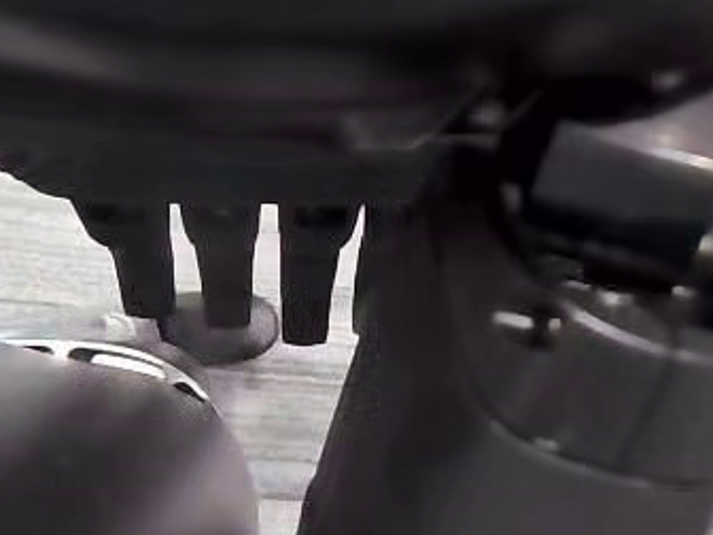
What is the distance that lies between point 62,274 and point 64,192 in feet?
1.969

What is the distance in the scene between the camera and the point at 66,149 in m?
0.062

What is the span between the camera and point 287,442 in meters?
0.631

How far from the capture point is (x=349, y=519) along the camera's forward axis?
7.6 centimetres

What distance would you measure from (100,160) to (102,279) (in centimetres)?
60.5

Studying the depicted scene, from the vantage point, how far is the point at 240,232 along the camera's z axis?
0.150 m

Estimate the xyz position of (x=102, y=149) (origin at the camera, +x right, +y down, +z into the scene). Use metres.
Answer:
(-0.025, -0.011, 0.062)

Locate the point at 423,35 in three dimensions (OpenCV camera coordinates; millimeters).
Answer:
(5, -16, 48)

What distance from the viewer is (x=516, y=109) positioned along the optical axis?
0.055m

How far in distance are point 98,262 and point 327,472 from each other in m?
0.595

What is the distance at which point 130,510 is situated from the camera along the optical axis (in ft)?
0.269

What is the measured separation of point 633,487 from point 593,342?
0.59 inches

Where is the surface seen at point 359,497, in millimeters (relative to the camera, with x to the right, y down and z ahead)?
(0, 28, 74)

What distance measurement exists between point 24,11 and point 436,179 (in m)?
0.037

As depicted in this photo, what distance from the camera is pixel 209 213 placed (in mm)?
140

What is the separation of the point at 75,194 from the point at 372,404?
4.6 centimetres

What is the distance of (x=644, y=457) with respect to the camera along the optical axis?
55mm

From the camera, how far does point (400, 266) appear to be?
0.071 m
